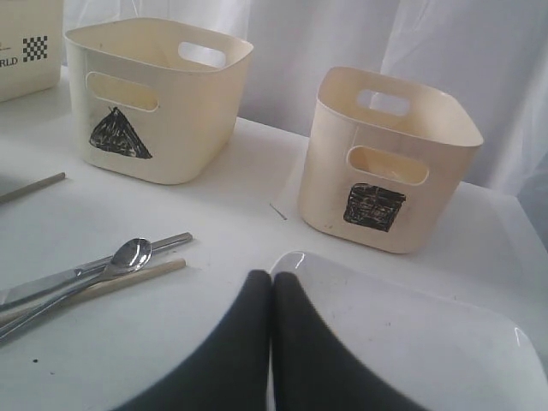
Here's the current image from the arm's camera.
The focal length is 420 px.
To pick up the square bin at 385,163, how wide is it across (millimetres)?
around 150 millimetres
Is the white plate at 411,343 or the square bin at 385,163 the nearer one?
the white plate
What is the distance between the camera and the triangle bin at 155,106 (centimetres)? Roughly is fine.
around 48 centimetres
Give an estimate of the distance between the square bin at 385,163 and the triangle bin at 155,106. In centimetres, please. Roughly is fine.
around 26 centimetres
